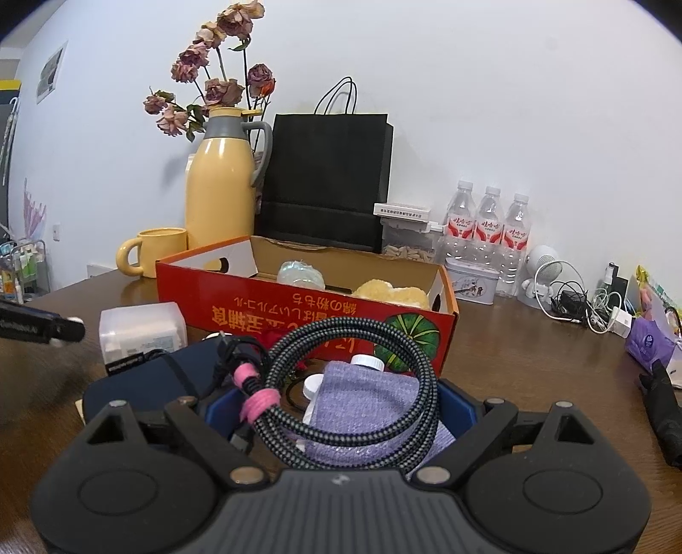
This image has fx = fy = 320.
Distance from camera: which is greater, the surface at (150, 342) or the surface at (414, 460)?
surface at (150, 342)
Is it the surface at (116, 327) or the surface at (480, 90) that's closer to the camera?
surface at (116, 327)
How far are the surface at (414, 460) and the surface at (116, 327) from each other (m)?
0.26
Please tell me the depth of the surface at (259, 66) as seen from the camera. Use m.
0.49
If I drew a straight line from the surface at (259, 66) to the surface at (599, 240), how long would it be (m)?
0.85
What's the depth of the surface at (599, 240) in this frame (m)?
0.56
